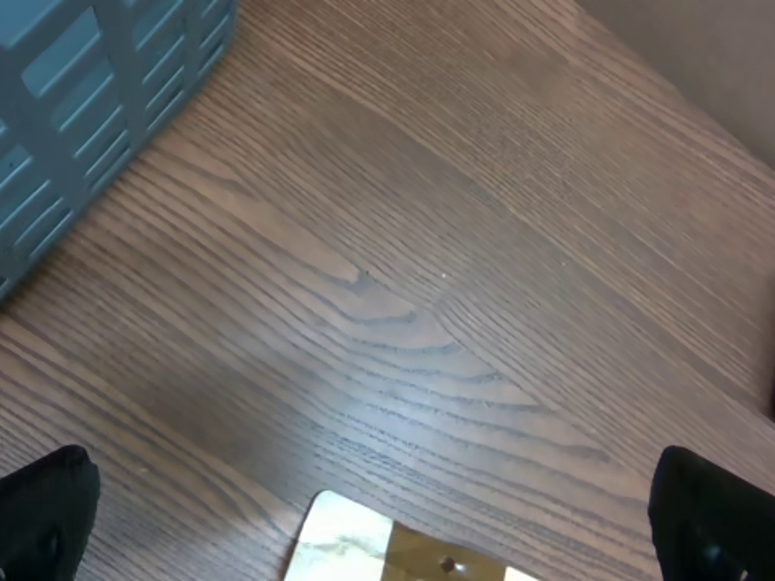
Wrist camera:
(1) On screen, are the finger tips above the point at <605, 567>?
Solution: Yes.
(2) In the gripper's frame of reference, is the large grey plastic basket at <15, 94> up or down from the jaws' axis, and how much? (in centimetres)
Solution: It's 5.9 centimetres up.
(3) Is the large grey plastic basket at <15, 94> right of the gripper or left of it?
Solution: From what I can see, left.
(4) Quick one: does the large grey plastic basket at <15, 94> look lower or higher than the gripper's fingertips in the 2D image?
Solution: The large grey plastic basket at <15, 94> is higher in the 2D image.
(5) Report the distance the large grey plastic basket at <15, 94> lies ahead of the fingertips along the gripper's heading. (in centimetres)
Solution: Around 6.7 centimetres to go.
